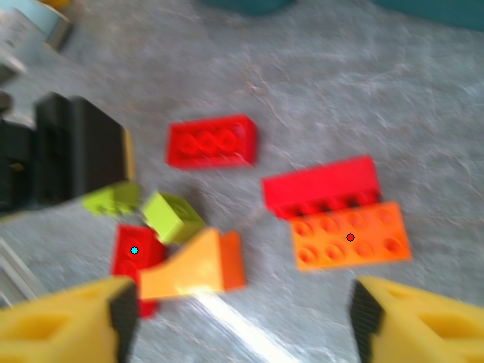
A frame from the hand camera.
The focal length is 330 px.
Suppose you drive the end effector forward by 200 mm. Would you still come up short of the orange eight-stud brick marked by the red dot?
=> no
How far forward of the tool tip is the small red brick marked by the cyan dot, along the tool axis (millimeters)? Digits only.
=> 125
